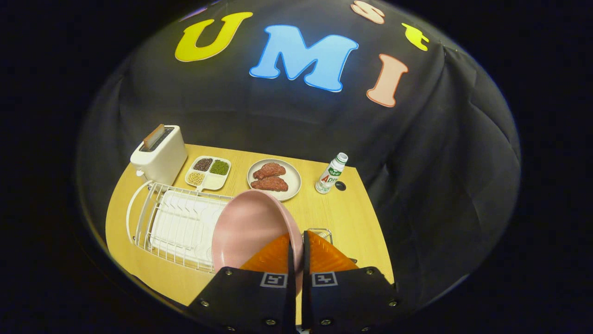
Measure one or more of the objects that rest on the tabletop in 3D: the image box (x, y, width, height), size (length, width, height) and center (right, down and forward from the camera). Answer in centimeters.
- white bottle: [315, 153, 33, 41], [5.2, 4.6, 18.5], [11.1, 3.7, 50.3] cm

